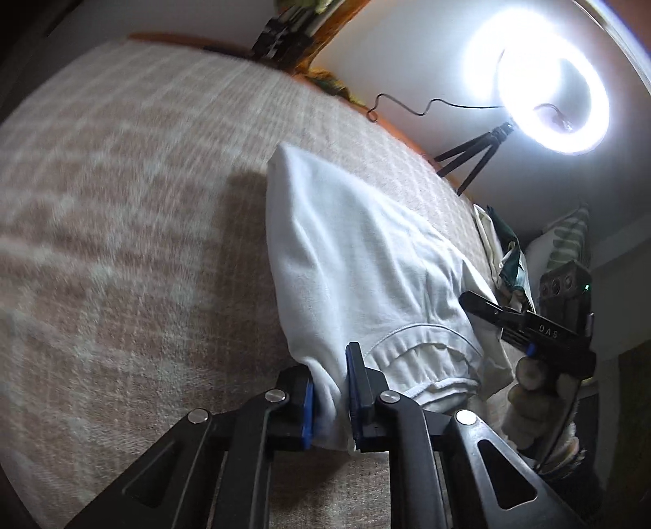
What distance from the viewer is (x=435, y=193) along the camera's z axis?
14.38 inches

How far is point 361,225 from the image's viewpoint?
0.518 feet

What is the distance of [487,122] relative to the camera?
1.200 feet

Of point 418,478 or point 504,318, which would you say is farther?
point 504,318

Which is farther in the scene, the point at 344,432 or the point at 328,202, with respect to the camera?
the point at 328,202

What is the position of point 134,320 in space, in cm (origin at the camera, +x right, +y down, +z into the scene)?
(-9.1, 2.0, 9.2)

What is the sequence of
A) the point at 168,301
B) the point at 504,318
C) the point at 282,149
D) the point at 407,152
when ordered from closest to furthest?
1. the point at 168,301
2. the point at 282,149
3. the point at 504,318
4. the point at 407,152

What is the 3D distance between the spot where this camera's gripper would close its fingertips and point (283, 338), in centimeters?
2.4

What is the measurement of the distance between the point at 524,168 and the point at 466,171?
7.54 inches

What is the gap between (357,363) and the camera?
9.9cm

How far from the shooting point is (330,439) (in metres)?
0.089

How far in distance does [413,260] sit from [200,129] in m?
0.193

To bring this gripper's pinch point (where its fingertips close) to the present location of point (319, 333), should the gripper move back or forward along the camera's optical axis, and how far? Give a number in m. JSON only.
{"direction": "back", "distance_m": 0.027}

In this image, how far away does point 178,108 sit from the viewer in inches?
5.60

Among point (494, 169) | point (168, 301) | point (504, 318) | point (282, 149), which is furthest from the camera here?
point (494, 169)

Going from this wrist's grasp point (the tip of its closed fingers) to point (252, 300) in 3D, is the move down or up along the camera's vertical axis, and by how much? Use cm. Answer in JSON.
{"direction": "up", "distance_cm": 2.3}

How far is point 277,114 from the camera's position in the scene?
206 millimetres

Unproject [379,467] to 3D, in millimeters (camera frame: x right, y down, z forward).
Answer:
(35, 127, 130)

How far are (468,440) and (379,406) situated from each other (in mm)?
32

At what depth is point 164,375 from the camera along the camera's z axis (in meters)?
0.092

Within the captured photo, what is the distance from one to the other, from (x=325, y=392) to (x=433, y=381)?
4.42 inches

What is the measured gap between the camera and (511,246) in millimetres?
373

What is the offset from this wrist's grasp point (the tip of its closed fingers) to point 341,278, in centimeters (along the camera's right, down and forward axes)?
(0.9, -3.5, 1.0)

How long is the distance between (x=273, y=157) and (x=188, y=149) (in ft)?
0.207

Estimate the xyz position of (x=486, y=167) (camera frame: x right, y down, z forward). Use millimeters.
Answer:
(401, -282, 487)

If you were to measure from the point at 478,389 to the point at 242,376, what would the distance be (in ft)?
0.697
